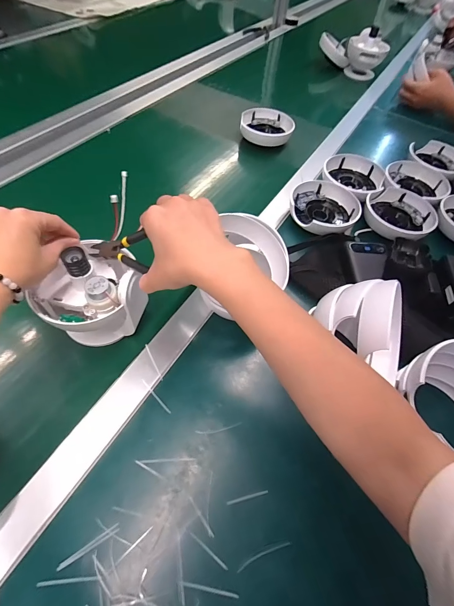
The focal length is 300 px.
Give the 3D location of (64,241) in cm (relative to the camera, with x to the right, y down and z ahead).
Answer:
(-17.0, -6.5, 31.8)

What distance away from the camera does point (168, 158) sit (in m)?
0.710

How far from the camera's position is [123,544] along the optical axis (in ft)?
0.879

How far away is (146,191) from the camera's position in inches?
27.18

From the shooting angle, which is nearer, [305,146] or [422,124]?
[305,146]

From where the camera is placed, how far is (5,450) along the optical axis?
0.989 feet

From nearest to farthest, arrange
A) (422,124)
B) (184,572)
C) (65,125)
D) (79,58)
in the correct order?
(184,572) < (65,125) < (422,124) < (79,58)

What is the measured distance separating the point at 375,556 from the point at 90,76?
189.9 cm

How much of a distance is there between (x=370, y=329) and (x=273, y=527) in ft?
0.688

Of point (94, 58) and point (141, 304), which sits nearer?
point (141, 304)

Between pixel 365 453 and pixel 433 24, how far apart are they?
1.982m

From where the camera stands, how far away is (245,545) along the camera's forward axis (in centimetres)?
27.6

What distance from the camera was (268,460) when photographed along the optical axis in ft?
1.046

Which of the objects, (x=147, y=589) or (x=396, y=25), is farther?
(x=396, y=25)

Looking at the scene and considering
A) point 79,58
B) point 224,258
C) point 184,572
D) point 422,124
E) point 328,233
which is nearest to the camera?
point 224,258

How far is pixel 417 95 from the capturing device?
786 millimetres

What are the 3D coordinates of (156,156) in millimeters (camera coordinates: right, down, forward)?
(-164, -338, 700)

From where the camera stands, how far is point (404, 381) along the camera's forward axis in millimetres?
315

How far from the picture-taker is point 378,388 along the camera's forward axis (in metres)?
0.218

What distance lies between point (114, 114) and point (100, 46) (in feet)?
3.399

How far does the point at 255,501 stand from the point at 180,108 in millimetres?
817

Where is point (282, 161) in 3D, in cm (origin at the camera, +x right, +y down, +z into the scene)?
(11.7, -30.0, 64.2)

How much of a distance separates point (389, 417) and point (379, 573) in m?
0.171
